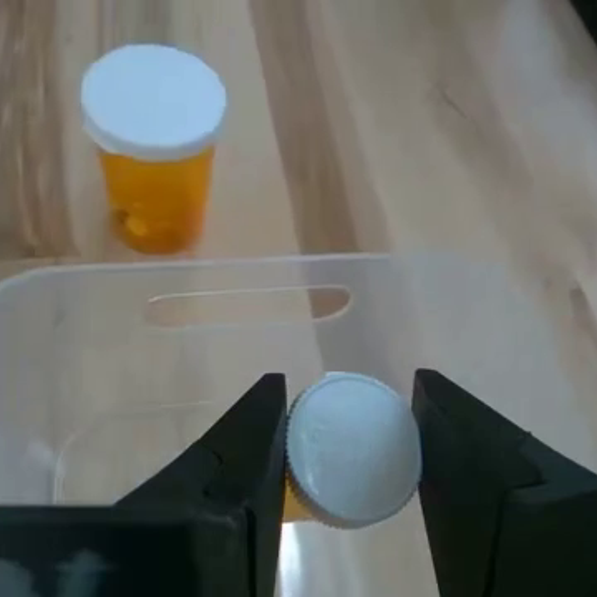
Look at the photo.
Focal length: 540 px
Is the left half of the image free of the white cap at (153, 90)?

No

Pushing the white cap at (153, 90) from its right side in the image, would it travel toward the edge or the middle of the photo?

The edge

